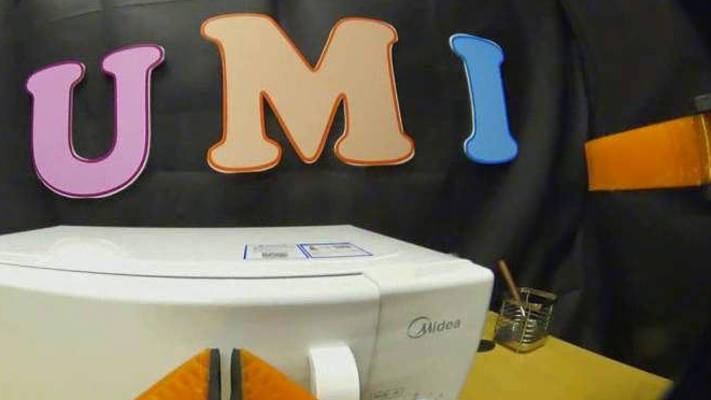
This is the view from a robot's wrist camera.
Compare pixel <59, 271> with pixel <34, 41>: which one is closer to the camera?

Pixel <59, 271>.

Could you estimate how far pixel <386, 365> is from the camera? In cm, please. Round it.

16 cm.

How far is pixel <59, 271> to pixel <327, 127>? In cm, please. Round it.

43 cm.

Between pixel <456, 306> and pixel <151, 303>, which is at greater depth?

Pixel <456, 306>.

What is the distance between the camera and pixel <327, 127>? In cm, please. Round it.

51 cm.

